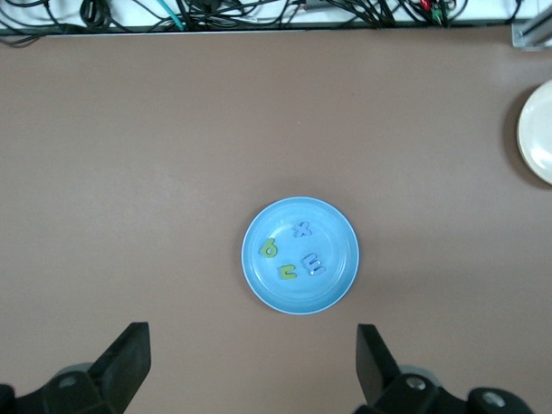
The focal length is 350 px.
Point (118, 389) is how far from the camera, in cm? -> Close to 12.0 cm.
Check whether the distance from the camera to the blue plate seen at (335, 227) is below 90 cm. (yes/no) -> Yes
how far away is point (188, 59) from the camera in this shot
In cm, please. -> It's about 62.8 cm away.
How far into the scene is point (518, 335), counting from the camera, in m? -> Maybe 0.631 m.
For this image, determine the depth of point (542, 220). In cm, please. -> It's about 64.1 cm away.
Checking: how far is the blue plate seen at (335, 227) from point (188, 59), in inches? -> Roughly 15.7 in in a straight line.
